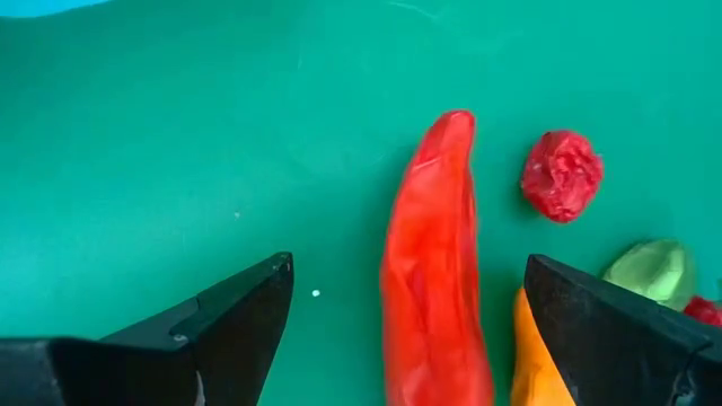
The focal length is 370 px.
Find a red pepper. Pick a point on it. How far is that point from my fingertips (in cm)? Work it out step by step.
Where the fingertips would meet: at (398, 270), depth: about 11.0 cm
Red pepper: at (434, 350), depth: about 11.0 cm
Forward = object depth - fingertip depth = 11.0 - 11.0 = 0.0 cm
Right of the fingertips: about 1.1 cm
Down from the fingertips: about 2.4 cm
Total distance = sqrt(forward^2 + right^2 + down^2) = sqrt(0.0^2 + 1.1^2 + 2.4^2) = 2.6 cm
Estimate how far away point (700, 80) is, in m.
0.17
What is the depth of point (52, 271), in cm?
12.3
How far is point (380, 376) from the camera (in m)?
0.14
